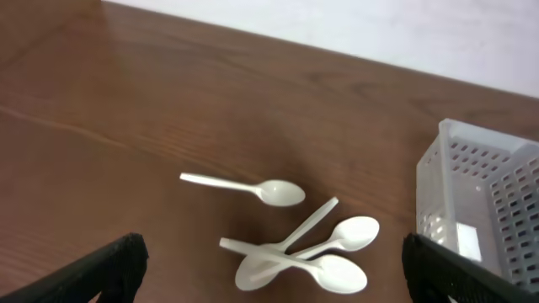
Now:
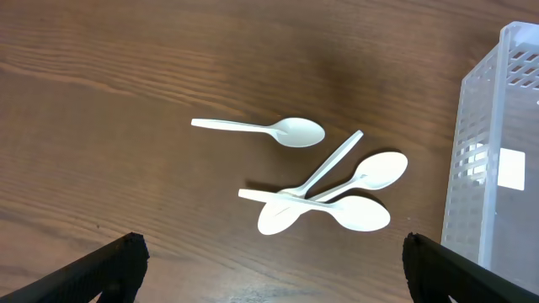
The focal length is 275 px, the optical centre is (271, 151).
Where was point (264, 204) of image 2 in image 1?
[243, 256]
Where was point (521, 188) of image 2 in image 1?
[479, 258]
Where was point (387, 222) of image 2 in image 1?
[365, 285]
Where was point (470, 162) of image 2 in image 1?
[432, 223]
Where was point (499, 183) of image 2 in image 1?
[459, 252]
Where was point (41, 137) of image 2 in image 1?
[16, 174]
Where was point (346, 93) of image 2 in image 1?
[323, 166]
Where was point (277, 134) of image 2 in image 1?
[261, 193]
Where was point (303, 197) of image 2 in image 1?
[284, 252]
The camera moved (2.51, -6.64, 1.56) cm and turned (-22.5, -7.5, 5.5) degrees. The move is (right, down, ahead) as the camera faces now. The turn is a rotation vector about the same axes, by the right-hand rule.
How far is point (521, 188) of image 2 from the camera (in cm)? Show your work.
Same point in image 1: (479, 258)
Lens distortion: small
Corrected for the turn = (479, 258) rotated by (22.5, 7.5, -5.5) degrees = (531, 128)
Shift in y = 128 - 188 = -60 px
Pixels from centre = 128 - 151 = -23 px
Depth = (focal length * move down - pixels from centre * move ahead) / shift = (275 * (-6.64) - (-23) * 1.56) / (-60) = (-1826 - (-35.88)) / (-60) = -1790.12 / (-60) = 29.8 cm
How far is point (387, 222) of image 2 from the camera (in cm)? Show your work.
Same point in image 1: (365, 285)
Lens distortion: small
Corrected for the turn = (365, 285) rotated by (22.5, 7.5, -5.5) degrees = (403, 161)
Shift in y = 161 - 222 = -61 px
Pixels from centre = 161 - 151 = 10 px
Depth = (focal length * move down - pixels from centre * move ahead) / shift = (275 * (-6.64) - 10 * 1.56) / (-61) = (-1826 - 15.6) / (-61) = -1841.6 / (-61) = 30.2 cm
